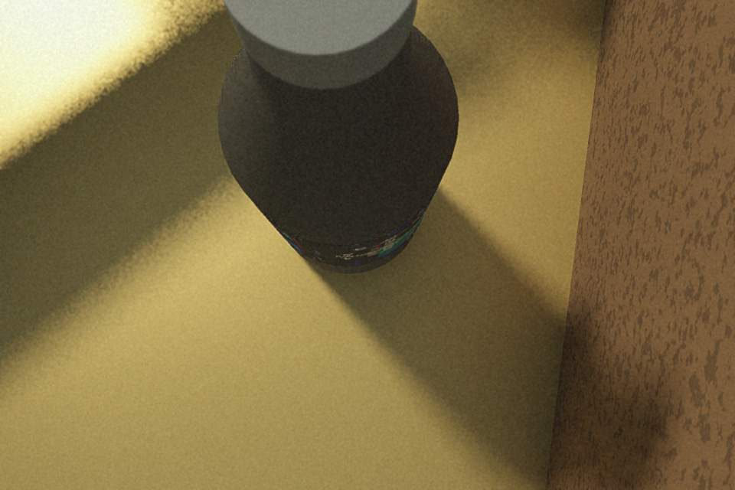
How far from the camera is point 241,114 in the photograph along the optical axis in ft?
0.618

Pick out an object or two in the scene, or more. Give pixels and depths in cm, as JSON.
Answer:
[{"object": "bottle", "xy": [338, 124], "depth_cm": 15.8}]

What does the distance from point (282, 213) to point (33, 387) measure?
0.618ft

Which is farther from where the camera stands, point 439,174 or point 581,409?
point 581,409

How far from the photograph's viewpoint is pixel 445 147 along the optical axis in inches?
8.10

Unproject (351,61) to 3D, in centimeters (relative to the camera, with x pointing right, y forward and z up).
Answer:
(-0.2, 12.5, 2.7)

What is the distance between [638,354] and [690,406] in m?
0.044

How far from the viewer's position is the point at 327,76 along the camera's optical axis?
0.130 meters

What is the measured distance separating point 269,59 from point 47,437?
0.262 metres

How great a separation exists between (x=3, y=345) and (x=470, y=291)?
0.189 m

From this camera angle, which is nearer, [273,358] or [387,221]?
[387,221]

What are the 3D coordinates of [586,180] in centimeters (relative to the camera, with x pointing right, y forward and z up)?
(8.8, 34.5, 2.6)

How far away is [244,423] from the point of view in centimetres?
34.1

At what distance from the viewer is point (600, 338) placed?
0.956 ft

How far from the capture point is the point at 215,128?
1.159 ft

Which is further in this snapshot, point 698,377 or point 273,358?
point 273,358

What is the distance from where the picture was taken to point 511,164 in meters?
0.352

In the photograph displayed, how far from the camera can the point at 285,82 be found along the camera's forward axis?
0.139 meters
